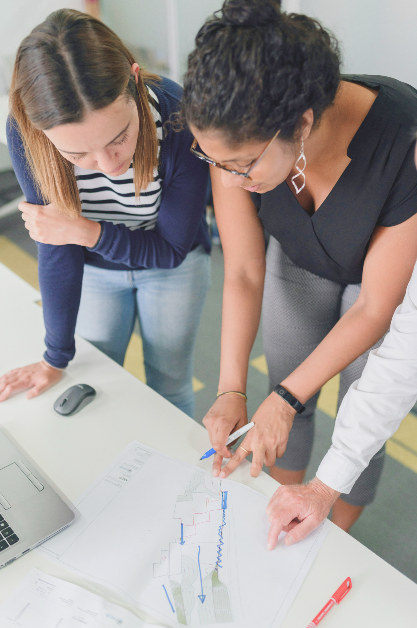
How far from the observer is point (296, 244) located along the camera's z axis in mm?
1034

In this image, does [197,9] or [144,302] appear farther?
[197,9]

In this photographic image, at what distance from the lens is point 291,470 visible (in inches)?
51.7

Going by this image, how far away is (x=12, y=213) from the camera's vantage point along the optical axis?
11.9 feet

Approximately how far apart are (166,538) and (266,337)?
63cm

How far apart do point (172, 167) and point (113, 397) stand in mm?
506

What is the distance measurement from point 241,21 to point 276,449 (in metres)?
0.71

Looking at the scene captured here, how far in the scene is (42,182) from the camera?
955mm

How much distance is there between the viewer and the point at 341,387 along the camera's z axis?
3.90ft

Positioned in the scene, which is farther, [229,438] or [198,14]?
[198,14]

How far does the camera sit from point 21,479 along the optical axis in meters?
0.85

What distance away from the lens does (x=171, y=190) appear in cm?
106

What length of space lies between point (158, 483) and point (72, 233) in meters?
0.52

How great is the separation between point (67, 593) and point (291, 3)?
299cm

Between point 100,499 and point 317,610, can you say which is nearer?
point 317,610

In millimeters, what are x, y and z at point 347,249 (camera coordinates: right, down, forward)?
(270, -124, 930)

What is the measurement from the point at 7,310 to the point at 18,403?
36cm

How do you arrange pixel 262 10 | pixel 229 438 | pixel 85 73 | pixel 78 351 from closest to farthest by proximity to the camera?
pixel 262 10 → pixel 85 73 → pixel 229 438 → pixel 78 351

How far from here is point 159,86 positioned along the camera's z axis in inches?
39.5

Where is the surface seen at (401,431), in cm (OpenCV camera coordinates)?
(76, 46, 188)

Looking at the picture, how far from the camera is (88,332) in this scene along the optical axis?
1.29m

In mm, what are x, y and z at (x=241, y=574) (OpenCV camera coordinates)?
(49, 388, 712)

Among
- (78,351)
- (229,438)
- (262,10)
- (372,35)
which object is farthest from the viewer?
(372,35)
